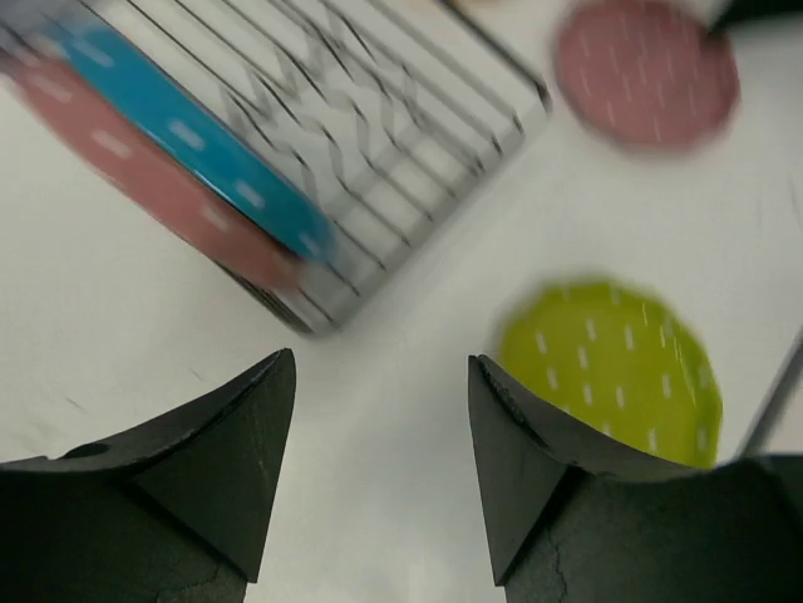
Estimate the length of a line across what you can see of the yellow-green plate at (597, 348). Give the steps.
Actual size ~ 19.1 cm
Edge pixels: (522, 309), (720, 415)
Size in pixels = sqrt((720 - 522)**2 + (415 - 309)**2) = 225 px
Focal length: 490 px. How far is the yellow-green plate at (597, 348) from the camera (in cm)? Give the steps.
Depth = focal length * actual size / size in pixels = 490 * 19.1 / 225 = 41.6 cm
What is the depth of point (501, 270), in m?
0.441
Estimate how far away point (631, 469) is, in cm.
6.7
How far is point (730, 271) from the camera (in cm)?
47.1
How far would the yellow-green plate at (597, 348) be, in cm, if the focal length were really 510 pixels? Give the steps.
Depth = focal length * actual size / size in pixels = 510 * 19.1 / 225 = 43.3 cm
